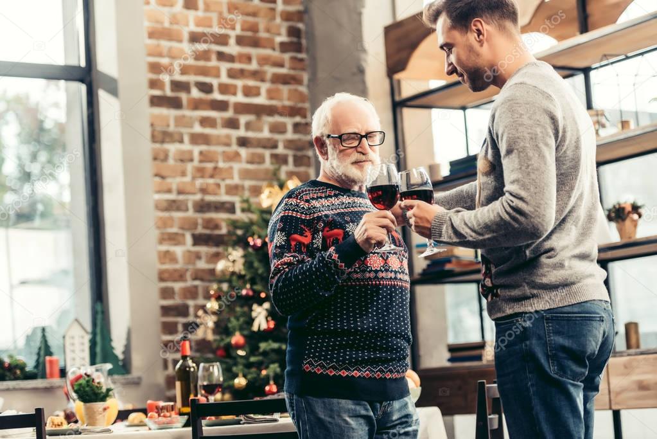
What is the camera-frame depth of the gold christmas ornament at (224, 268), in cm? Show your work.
Edge pixels: (214, 268), (233, 268)
Physical size across the line of sight ≈ 10.1 cm
Size in the image = 233 - 214 = 19 px
Focal length ≈ 860 px
Depth = focal length × physical size / size in the image = 860 × 10.1 / 19 = 457.2 cm
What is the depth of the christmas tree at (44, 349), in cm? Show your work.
Edge pixels: (45, 327), (37, 377)
Physical size across the line of sight ≈ 27.1 cm
Size in the image = √((45 - 37)² + (377 - 327)²) = 51 px
Depth = focal length × physical size / size in the image = 860 × 27.1 / 51 = 457.0 cm
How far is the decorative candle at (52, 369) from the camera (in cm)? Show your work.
Edge pixels: (51, 356), (53, 379)
Physical size across the line of sight ≈ 12.3 cm
Size in the image = √((53 - 51)² + (379 - 356)²) = 23 px
Depth = focal length × physical size / size in the image = 860 × 12.3 / 23 = 459.9 cm
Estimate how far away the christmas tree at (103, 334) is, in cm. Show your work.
Edge pixels: (96, 302), (121, 374)
Physical size across the line of sight ≈ 41.6 cm
Size in the image = √((121 - 96)² + (374 - 302)²) = 76 px
Depth = focal length × physical size / size in the image = 860 × 41.6 / 76 = 470.7 cm
